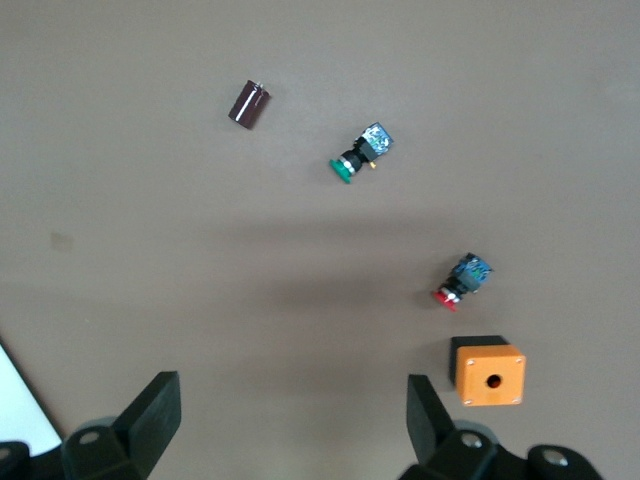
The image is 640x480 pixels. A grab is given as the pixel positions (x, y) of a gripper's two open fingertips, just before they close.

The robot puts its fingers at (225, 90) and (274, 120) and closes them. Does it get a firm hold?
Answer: Yes

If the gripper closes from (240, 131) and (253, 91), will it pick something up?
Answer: No

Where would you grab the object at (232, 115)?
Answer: [[233, 94], [267, 117]]

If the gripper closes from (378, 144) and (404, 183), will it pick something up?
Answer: No

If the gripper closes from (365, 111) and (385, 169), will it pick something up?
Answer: Yes

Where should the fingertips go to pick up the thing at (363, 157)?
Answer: [[346, 136], [377, 173]]

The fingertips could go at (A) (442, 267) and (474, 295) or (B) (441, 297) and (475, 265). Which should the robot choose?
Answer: A

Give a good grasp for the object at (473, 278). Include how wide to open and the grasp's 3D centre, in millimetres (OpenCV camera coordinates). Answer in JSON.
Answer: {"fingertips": [[440, 305], [479, 253]], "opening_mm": 90, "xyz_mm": [189, 53, 534]}

